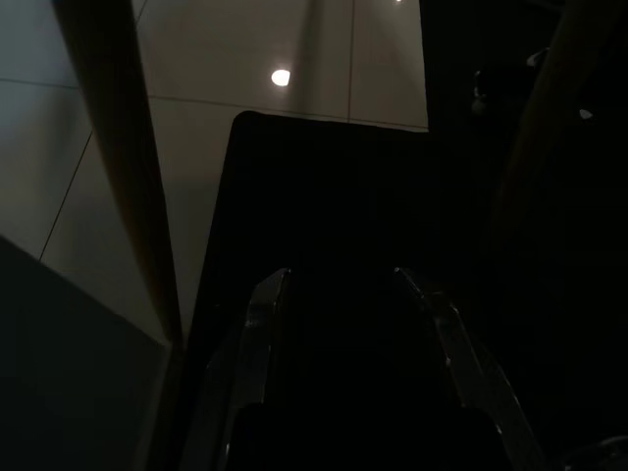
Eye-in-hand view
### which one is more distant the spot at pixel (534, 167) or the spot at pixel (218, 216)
spot at pixel (218, 216)

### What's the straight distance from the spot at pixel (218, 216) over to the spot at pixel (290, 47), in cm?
54.5

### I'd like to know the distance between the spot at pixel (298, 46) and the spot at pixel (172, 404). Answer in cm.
92.5

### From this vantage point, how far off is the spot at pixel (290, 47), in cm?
106.5

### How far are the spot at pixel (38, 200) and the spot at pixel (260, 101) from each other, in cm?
54.5

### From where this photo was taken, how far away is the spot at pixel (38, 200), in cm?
82.1

